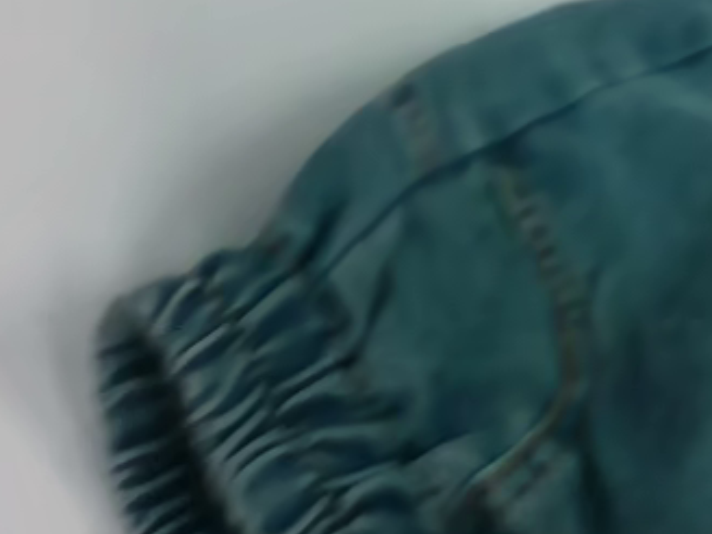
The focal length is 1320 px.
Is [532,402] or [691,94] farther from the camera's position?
[691,94]

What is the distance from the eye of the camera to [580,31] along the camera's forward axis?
1.222 feet

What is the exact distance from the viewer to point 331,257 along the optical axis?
296 mm

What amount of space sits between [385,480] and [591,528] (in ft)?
0.159

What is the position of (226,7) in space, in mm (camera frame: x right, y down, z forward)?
(-34, -68, 353)

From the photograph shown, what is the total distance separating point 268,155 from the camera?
0.332 metres

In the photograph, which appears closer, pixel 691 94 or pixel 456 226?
pixel 456 226

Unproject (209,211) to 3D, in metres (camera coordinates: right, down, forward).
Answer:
(-0.034, -0.013, 0.317)

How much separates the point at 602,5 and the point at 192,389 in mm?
184

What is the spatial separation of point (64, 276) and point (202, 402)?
2.03 inches

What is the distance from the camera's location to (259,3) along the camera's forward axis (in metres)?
0.358

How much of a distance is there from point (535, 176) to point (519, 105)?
0.070 feet

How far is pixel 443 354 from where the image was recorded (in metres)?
0.304

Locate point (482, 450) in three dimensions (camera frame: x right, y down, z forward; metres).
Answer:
(0.028, 0.041, 0.293)

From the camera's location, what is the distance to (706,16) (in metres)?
0.402

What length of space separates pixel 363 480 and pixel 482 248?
0.077 meters

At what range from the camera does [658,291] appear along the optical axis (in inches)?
13.10

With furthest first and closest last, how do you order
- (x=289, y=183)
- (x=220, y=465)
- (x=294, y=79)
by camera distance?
(x=294, y=79) > (x=289, y=183) > (x=220, y=465)

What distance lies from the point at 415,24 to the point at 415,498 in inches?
5.98

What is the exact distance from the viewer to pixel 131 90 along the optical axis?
1.077 ft

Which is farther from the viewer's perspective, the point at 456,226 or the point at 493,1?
the point at 493,1

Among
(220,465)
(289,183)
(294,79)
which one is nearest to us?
(220,465)

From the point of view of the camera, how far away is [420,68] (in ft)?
1.104
